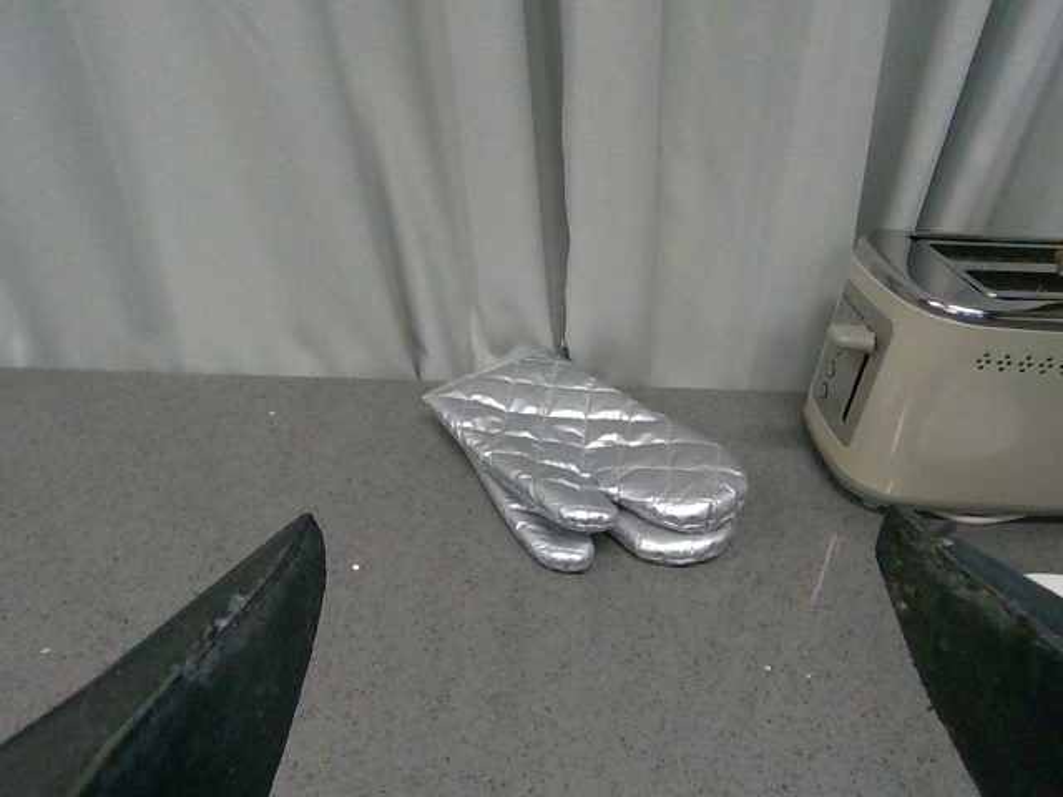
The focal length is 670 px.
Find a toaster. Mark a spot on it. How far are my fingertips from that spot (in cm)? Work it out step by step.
Where the fingertips would meet: at (598, 528), depth: about 10.2 cm
Toaster: at (935, 399), depth: about 46.1 cm
Forward = object depth - fingertip depth = 46.1 - 10.2 = 35.9 cm
Right of the fingertips: about 27.3 cm
Down from the fingertips: about -2.5 cm
Total distance = sqrt(forward^2 + right^2 + down^2) = sqrt(35.9^2 + 27.3^2 + (-2.5)^2) = 45.2 cm
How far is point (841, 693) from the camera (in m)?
0.393
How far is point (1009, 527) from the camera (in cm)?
52.5
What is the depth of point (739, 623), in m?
0.437
